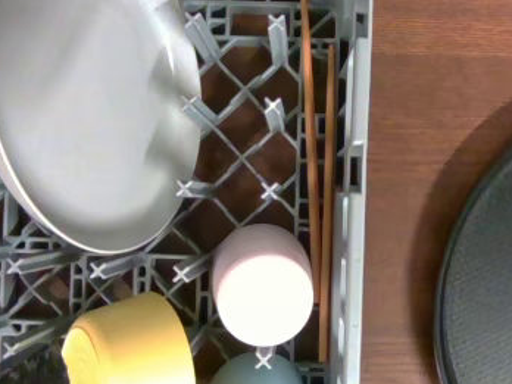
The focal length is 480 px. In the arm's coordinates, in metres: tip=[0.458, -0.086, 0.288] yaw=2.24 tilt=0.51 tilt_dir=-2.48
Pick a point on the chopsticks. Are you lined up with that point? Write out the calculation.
Chopsticks: at (314, 150)
Going straight down, the gripper lands at: (299, 269)
Gap right in the picture ≈ 0.010 m
Gap up in the picture ≈ 0.084 m
Picture right, in the arm's axes = (cos(yaw), sin(yaw)) = (cos(2.24), sin(2.24)) = (-0.620, 0.784)
Picture up, in the arm's axes = (-sin(yaw), cos(yaw)) = (-0.784, -0.620)
Move = gap right × picture right + gap up × picture up = 0.010 × (-0.620, 0.784) + 0.084 × (-0.784, -0.620) = (-0.072, -0.044) m
New position = tip + move = (0.458, -0.086) + (-0.072, -0.044) = (0.386, -0.130) m
Length of the move = √((-0.072)² + (-0.044)²) = 0.084 m
Lined up (within 0.02 m)? 0.084 ≥ 0.02, so no
